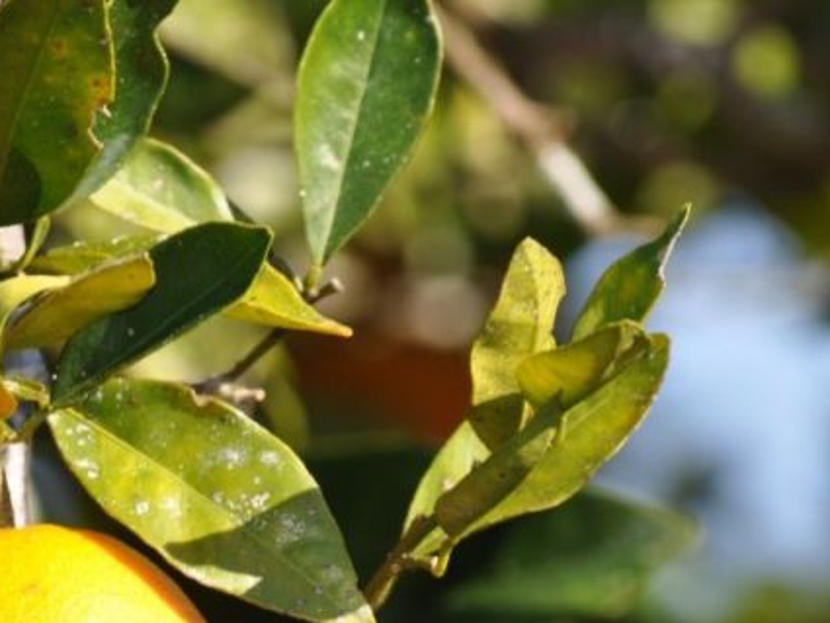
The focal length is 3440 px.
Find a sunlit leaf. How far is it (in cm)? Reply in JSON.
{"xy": [211, 497], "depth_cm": 52.7}
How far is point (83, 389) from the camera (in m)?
0.522
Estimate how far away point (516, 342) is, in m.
0.514
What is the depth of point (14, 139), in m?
0.517
